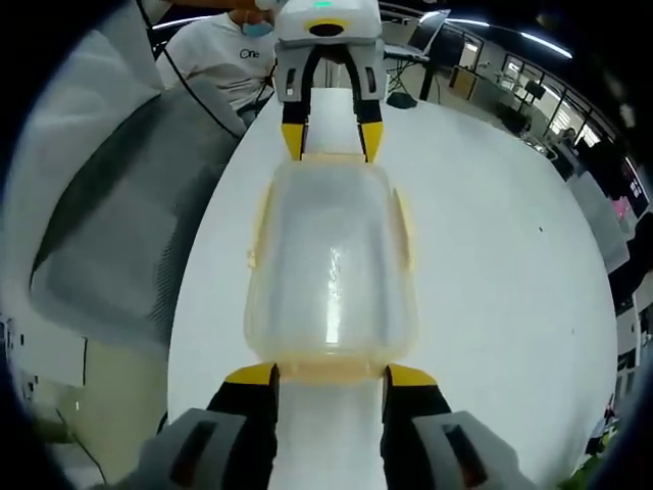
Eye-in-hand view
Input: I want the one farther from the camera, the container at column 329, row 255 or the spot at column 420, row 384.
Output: the container at column 329, row 255
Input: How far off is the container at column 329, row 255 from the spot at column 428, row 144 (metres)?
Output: 0.328 metres
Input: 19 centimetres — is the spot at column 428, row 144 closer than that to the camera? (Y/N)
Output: N
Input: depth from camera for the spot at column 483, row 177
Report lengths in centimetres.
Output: 31.6 centimetres
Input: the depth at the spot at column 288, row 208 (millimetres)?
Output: 235 millimetres
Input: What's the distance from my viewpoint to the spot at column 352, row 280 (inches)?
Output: 7.7 inches
